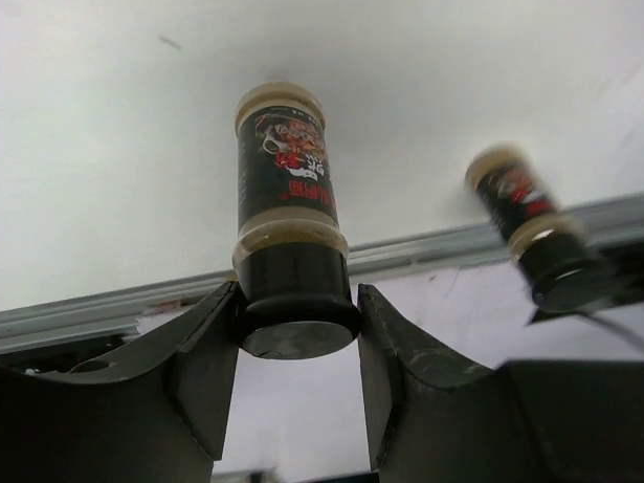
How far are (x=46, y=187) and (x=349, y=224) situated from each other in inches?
7.81

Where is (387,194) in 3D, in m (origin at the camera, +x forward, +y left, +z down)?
(0.284, -0.045, -0.032)

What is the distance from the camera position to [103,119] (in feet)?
0.729

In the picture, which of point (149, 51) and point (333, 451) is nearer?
point (149, 51)

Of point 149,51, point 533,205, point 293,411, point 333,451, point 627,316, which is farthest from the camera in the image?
point 333,451

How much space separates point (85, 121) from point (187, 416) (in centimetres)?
19.8

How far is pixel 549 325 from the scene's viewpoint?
43.8 cm

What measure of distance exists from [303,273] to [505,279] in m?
0.291

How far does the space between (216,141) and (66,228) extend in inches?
5.03

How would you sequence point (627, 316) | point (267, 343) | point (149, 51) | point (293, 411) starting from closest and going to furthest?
1. point (267, 343)
2. point (149, 51)
3. point (627, 316)
4. point (293, 411)

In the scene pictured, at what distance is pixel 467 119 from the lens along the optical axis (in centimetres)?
24.7

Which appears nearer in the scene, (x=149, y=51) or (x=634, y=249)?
(x=149, y=51)

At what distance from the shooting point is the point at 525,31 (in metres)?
0.213

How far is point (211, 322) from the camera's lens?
0.338 ft

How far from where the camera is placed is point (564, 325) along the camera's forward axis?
1.451 ft

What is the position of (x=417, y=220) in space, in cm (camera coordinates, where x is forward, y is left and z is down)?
(30.6, -7.0, -1.5)

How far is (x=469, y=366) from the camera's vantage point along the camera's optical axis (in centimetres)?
7.4

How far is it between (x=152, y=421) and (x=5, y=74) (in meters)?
0.216

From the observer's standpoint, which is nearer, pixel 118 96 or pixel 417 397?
pixel 417 397

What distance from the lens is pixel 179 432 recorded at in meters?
0.080

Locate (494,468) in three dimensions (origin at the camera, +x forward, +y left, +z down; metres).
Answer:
(0.044, -0.018, 0.024)

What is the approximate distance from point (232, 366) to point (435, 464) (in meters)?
0.081

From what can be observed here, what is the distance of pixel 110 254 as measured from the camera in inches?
11.71
